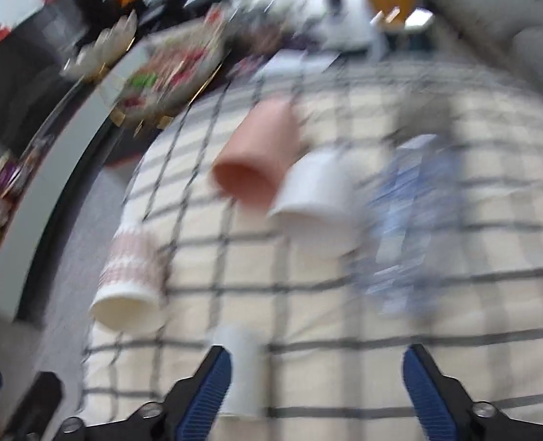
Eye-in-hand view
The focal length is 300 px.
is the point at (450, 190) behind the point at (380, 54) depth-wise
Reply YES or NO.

NO.

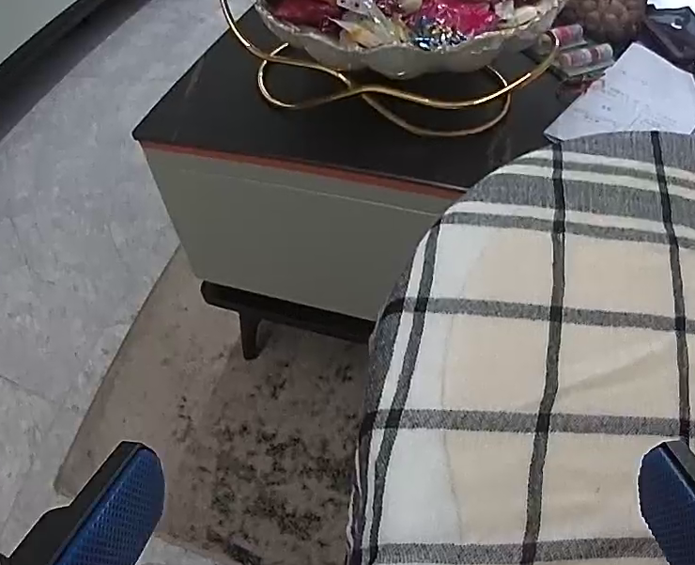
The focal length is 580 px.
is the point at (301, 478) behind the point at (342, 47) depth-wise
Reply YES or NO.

YES.

